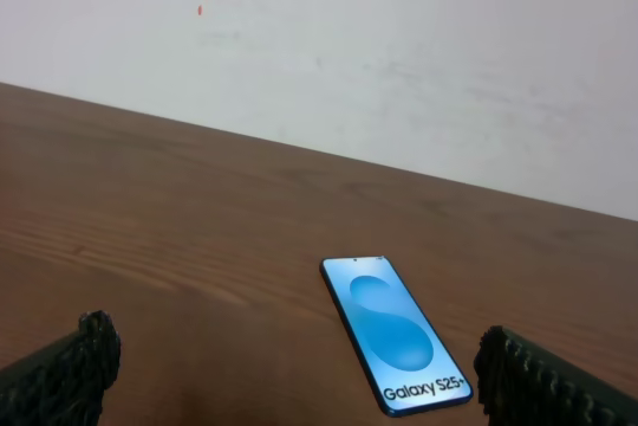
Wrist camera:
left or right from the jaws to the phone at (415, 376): Right.
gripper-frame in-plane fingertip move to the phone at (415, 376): Right: 86 mm, down: 158 mm.
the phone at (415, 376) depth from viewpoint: 279 mm.
